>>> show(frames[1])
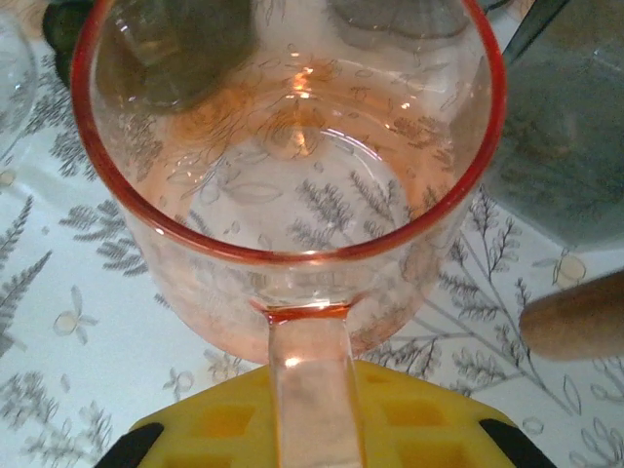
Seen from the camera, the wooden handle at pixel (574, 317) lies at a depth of 9.7 centimeters.
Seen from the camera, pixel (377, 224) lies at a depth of 14.9 centimeters.
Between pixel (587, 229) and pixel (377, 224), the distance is 7.9 centimeters.
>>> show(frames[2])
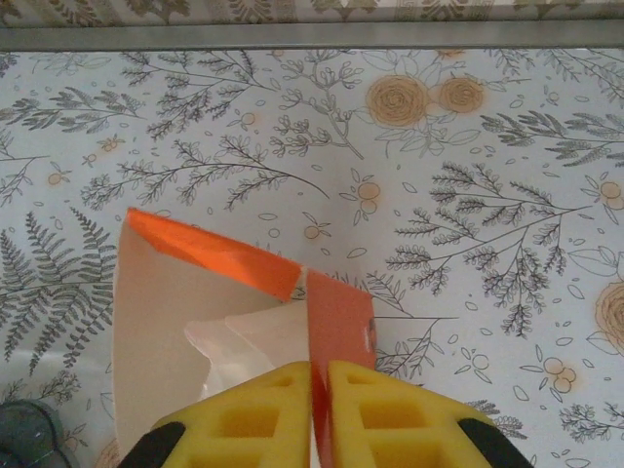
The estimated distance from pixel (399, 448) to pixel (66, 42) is 36.2 centimeters.
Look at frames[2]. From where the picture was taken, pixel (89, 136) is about 25.9 centimeters away.
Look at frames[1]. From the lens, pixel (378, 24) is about 16.9 centimeters away.
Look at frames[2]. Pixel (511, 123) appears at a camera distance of 23.6 centimeters.
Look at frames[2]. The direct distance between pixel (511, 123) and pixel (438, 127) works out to 4.5 centimeters.
